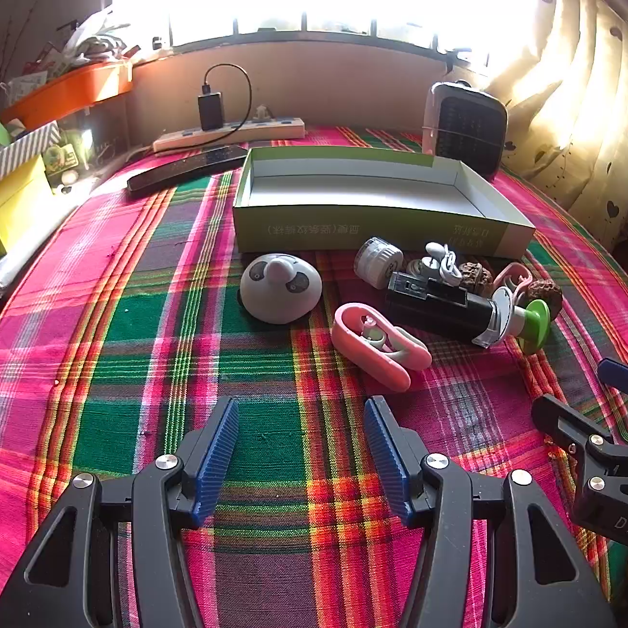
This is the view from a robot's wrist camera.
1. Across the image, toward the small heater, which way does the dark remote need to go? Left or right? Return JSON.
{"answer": "right"}
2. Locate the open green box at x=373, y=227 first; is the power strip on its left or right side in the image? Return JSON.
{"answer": "left"}
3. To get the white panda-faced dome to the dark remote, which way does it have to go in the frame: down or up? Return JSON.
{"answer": "up"}
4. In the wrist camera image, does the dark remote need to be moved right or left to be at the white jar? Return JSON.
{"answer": "right"}
